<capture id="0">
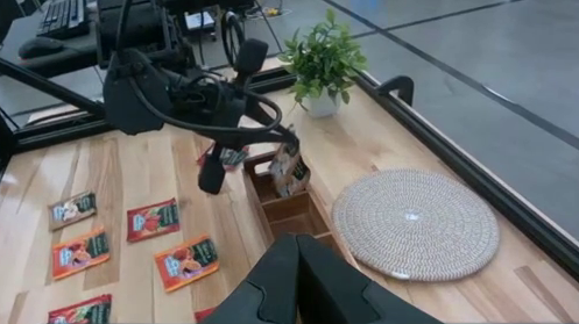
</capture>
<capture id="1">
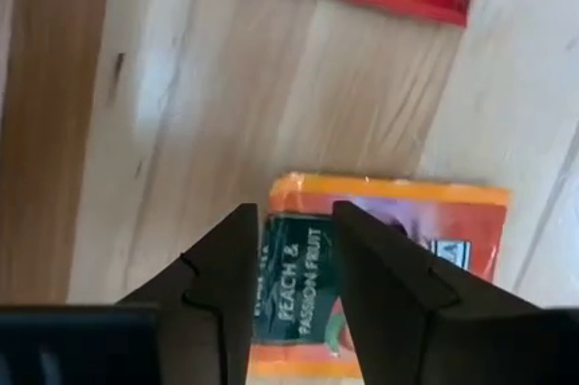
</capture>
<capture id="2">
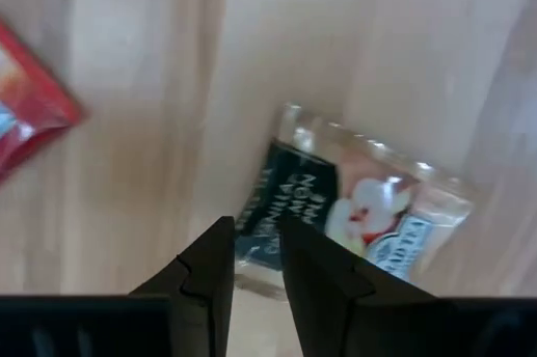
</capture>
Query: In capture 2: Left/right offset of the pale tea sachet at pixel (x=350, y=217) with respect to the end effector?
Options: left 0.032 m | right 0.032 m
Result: right 0.032 m
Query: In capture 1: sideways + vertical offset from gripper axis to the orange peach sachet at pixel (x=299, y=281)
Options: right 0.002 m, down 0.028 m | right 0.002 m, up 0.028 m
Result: right 0.002 m, down 0.028 m
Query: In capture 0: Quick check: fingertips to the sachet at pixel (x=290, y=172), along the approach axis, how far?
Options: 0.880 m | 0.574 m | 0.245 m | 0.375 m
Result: 0.375 m
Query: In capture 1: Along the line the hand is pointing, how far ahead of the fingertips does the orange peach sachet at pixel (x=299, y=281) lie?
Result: 0.014 m
